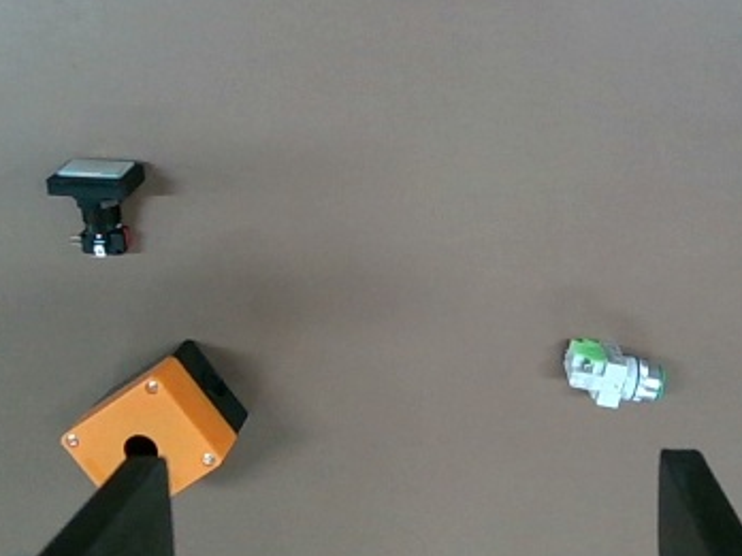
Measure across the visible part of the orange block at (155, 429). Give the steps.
Real span ≈ 7.4 cm
Endpoints: (123, 387), (194, 480)
Span in pixels = √((194 - 123)² + (480 - 387)²) = 117 px
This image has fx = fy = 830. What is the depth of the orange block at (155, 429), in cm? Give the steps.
Distance = focal length · real span / span in pixels = 830 · 7.4 / 117 = 52.5 cm
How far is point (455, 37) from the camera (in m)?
0.527
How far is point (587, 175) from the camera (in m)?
0.542
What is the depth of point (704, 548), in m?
0.118
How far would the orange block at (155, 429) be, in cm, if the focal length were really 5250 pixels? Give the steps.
Distance = focal length · real span / span in pixels = 5250 · 7.4 / 117 = 332.1 cm
